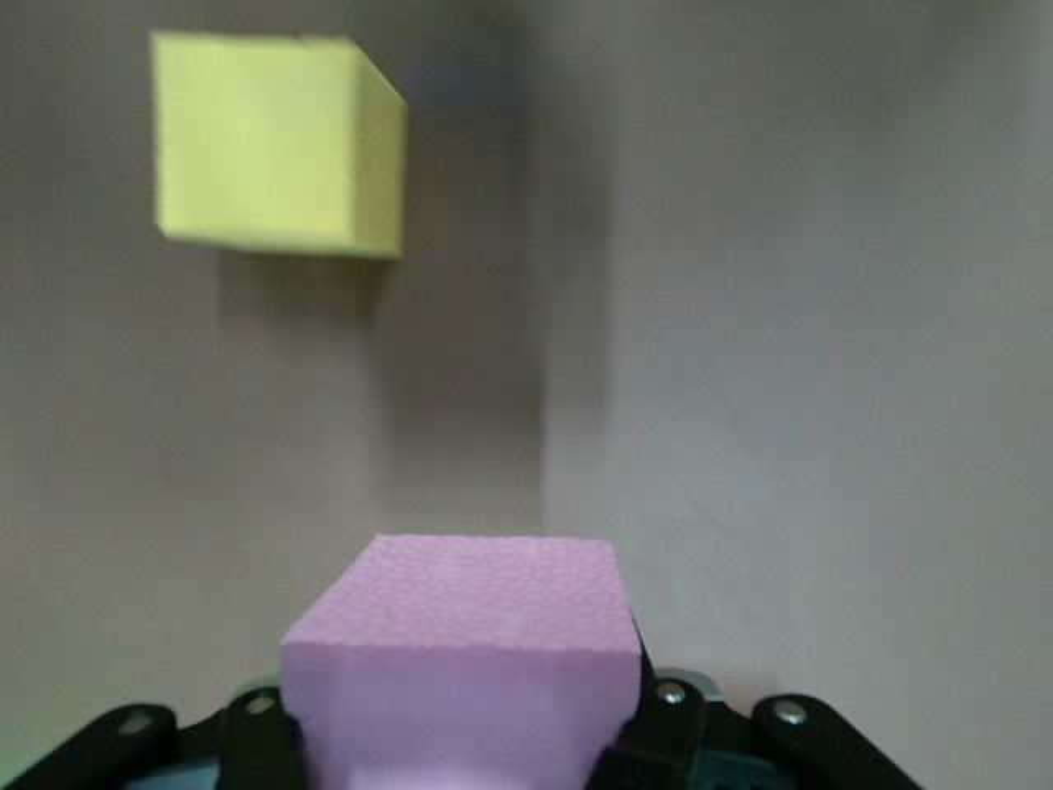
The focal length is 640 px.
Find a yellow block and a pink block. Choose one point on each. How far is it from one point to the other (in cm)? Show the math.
Yellow block: at (280, 157), depth ≈ 19.4 cm
Pink block: at (463, 662), depth ≈ 10.7 cm
Difference in the image plane ≈ 13.5 cm
Depth difference = 19.4 - 10.7 = 8.7 cm
Distance = √(difference in the image plane² + depth difference²) = √(13.5² + 8.7²) = 16.1 cm
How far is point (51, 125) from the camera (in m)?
0.261
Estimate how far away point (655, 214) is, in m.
0.245
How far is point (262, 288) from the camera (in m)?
0.262
